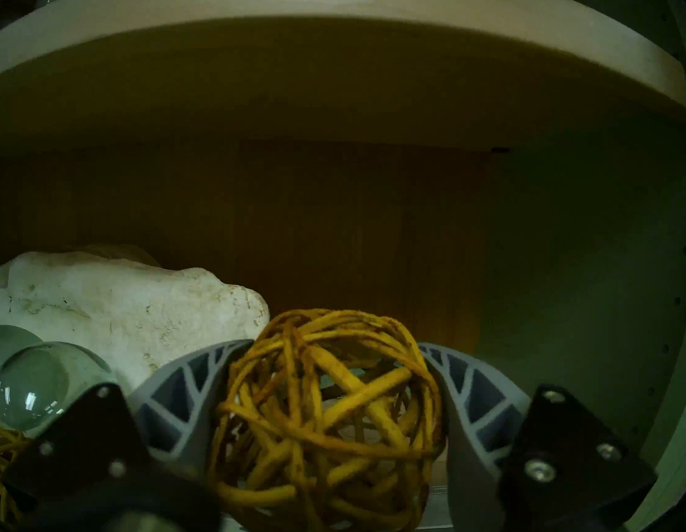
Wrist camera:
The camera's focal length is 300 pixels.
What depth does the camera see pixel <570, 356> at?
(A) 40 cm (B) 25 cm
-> B
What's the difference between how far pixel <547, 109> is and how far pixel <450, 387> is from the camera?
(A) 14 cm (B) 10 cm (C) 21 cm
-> B
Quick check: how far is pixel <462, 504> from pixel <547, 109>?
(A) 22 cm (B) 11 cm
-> A
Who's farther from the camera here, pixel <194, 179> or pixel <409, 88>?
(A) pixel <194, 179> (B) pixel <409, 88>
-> A
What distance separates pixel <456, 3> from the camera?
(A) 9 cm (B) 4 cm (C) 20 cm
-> A
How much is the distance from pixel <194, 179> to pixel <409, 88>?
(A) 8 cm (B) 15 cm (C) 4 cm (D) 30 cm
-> D
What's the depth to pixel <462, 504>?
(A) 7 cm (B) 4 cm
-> A
